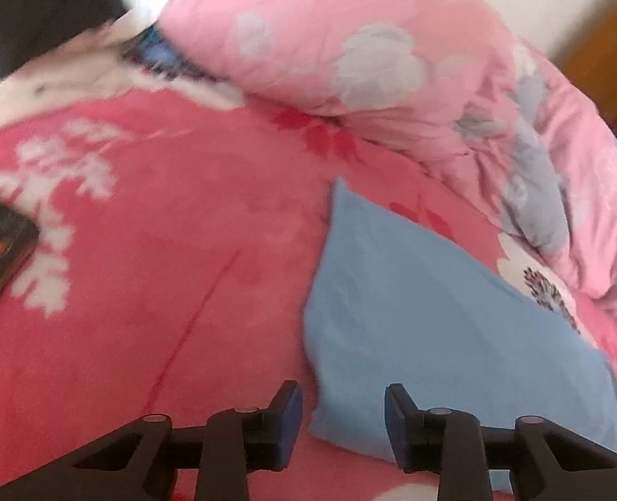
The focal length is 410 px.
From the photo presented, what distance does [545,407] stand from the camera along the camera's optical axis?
9.05 inches

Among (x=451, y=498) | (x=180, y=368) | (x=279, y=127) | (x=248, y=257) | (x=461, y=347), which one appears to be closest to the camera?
(x=451, y=498)

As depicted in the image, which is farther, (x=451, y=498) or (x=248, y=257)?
(x=248, y=257)

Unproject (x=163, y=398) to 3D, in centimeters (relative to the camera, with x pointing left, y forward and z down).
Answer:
(5.2, 13.3, 5.0)

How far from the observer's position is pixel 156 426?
0.09 metres

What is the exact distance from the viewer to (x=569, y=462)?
0.07m

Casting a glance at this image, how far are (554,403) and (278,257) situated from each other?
213 mm

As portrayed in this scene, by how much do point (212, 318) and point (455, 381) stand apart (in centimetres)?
13.2

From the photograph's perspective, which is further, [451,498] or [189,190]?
[189,190]

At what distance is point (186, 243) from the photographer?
18.7 centimetres

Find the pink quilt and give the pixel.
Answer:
(398, 69)

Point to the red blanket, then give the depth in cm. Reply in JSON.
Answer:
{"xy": [165, 274], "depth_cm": 16.9}

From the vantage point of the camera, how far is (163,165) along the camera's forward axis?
8.49 inches

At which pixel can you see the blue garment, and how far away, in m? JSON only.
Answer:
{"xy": [443, 330], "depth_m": 0.232}

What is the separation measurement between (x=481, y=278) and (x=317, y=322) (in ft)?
0.55

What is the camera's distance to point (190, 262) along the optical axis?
18.0 cm

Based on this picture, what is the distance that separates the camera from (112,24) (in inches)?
9.33

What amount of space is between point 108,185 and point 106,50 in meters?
0.14

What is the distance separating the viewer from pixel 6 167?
0.524 feet

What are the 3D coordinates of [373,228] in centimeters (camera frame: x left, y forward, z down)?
(-4.2, 26.8, -1.4)
